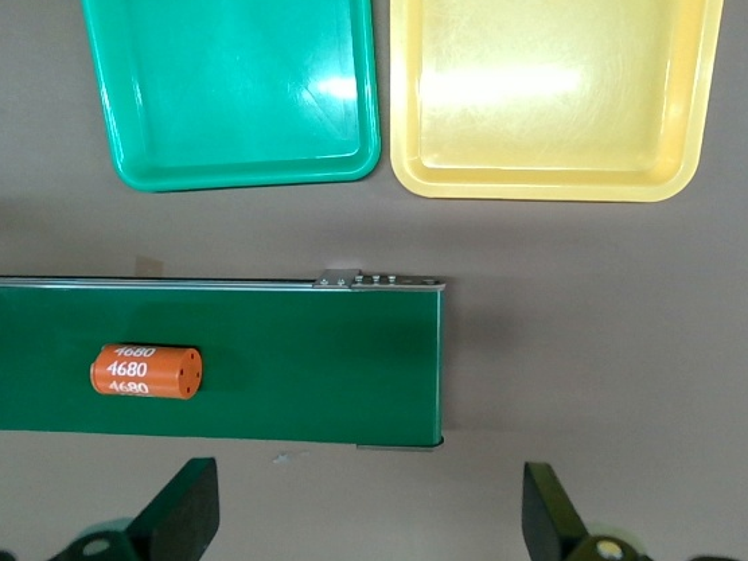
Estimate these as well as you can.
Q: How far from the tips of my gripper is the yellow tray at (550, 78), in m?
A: 0.405 meters
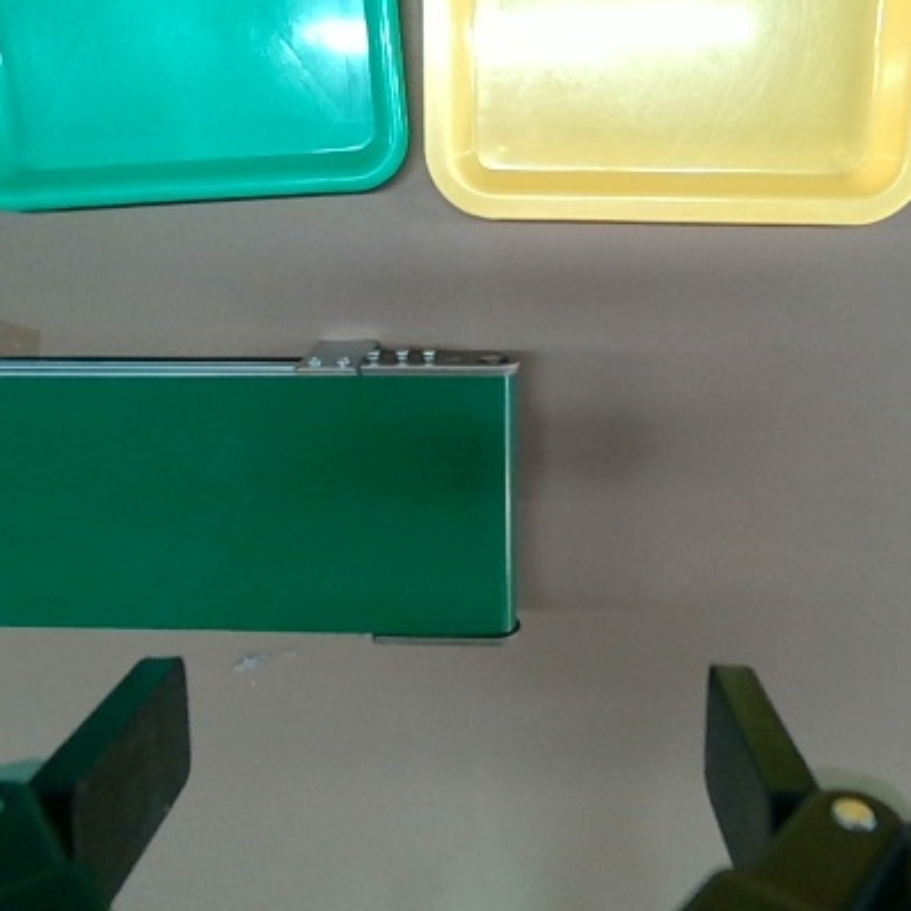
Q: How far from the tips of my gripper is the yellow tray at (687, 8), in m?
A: 0.408 meters
